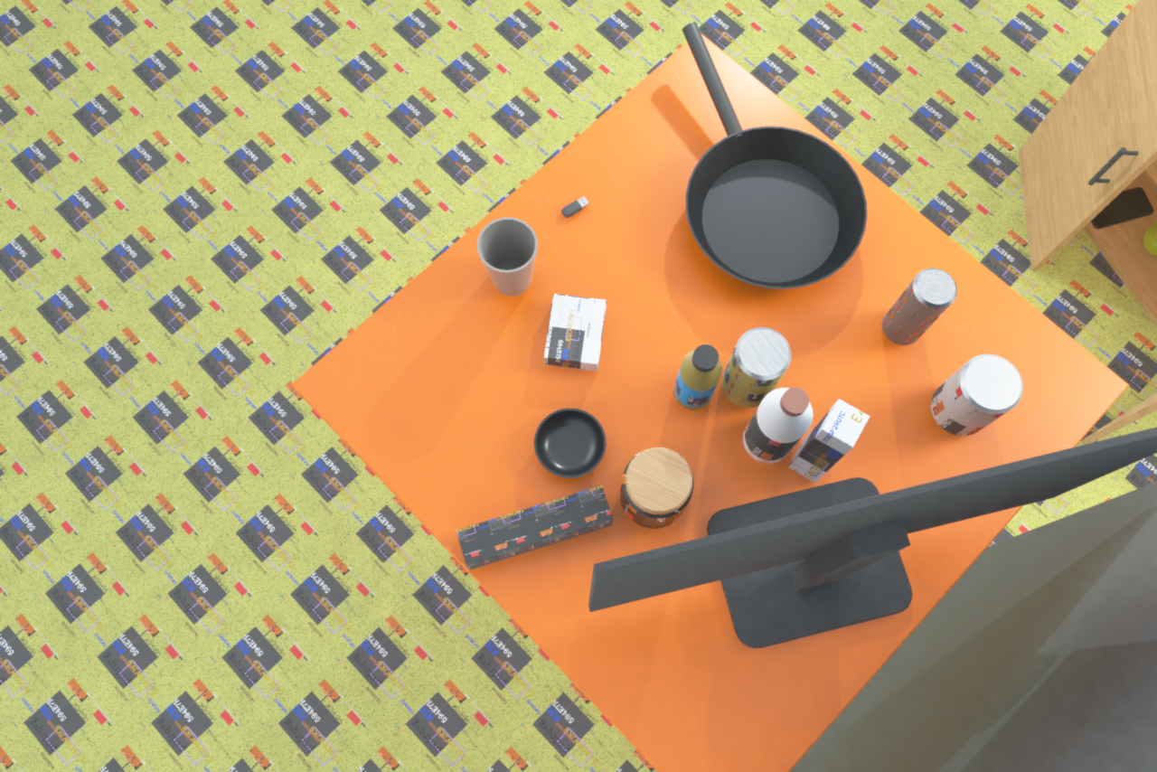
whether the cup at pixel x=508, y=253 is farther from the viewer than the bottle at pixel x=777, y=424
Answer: yep
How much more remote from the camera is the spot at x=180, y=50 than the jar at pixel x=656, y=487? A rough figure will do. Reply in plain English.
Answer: Around 1.3 metres deeper.
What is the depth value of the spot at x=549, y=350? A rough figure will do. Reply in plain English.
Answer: Its depth is about 1.3 metres.
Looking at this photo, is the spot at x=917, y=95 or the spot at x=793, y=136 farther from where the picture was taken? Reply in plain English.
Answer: The spot at x=917, y=95 is further.
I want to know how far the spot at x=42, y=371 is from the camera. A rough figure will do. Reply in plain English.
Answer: Maybe 2.2 metres.
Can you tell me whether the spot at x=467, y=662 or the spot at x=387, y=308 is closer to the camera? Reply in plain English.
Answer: The spot at x=387, y=308, it seems.
